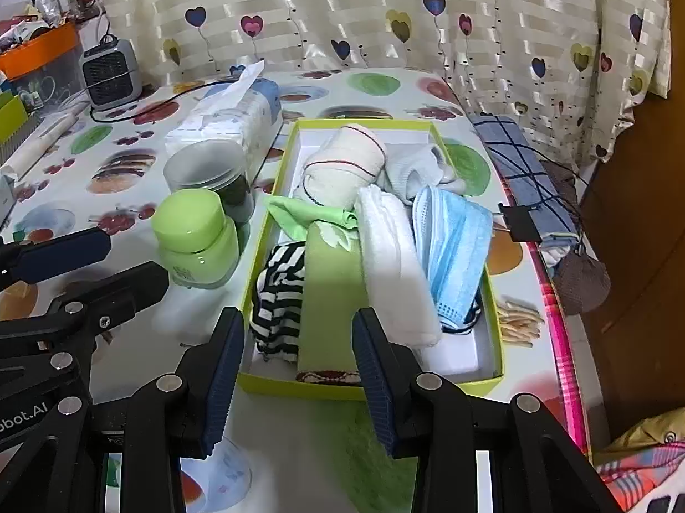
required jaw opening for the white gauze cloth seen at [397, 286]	1.2 inches
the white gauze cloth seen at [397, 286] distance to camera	6.5 inches
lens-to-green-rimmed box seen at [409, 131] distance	13.7 inches
